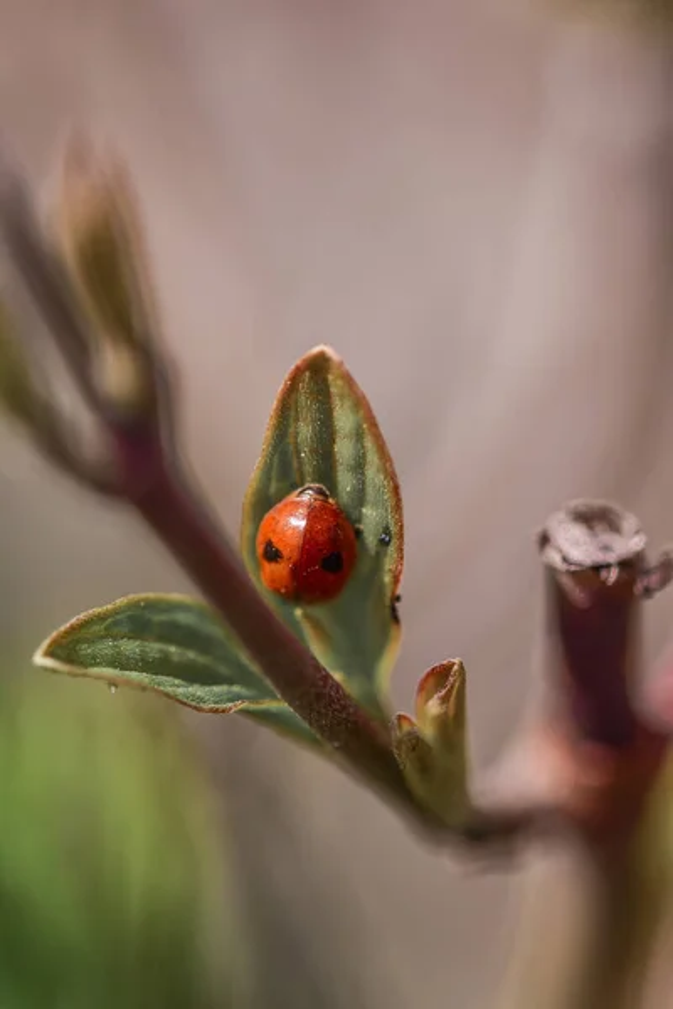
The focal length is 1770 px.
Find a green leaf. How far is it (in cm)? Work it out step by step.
Pixel: (367, 498)
Edge pixels: (310, 353), (374, 713)
Span in the image = sqrt((374 - 310)**2 + (713 - 353)**2) = 366 px
Actual span ~ 1.5 cm
Distance from the camera = focal length * actual span / span in the image = 1770 * 1.5 / 366 = 7.3 cm
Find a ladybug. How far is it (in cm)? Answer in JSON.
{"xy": [307, 547], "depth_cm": 7.0}
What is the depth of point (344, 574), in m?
0.073
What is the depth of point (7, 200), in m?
0.089
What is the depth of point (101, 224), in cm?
8.6
